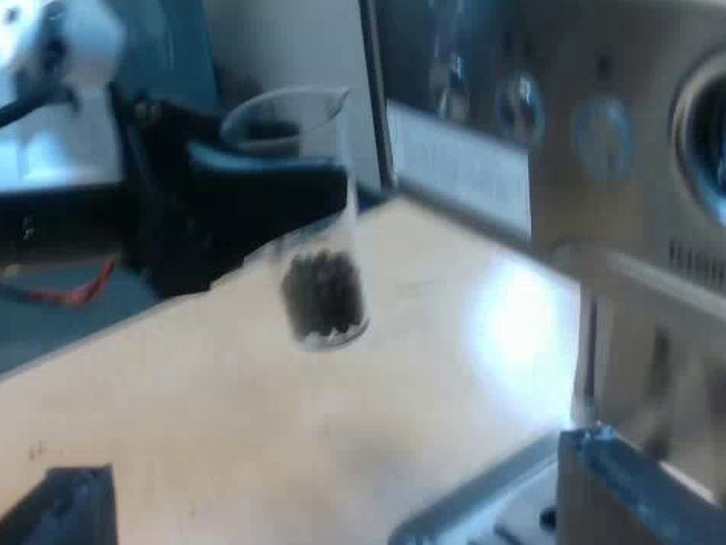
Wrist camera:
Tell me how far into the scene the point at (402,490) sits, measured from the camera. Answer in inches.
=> The photo places the point at (402,490) at a depth of 21.3 inches.
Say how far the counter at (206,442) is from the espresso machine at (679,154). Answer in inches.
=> Measured point to point, the counter at (206,442) and the espresso machine at (679,154) are 17.1 inches apart.
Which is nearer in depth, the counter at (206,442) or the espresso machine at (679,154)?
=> Comparing the counter at (206,442) and the espresso machine at (679,154), the smaller distance from the camera belongs to the espresso machine.
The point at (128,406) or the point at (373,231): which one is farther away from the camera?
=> Looking at the point at (128,406) and the point at (373,231), the one further back is the point at (373,231).
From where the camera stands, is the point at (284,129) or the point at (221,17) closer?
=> Of the two, the point at (284,129) and the point at (221,17), the one nearest the camera is the point at (284,129).
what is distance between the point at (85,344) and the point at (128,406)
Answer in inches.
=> Straight-line distance, the point at (85,344) to the point at (128,406): 3.8 inches.
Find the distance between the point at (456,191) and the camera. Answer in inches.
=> The point at (456,191) appears at a camera distance of 12.3 inches.
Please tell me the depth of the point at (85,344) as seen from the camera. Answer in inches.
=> Looking through the camera, the point at (85,344) is about 28.1 inches away.
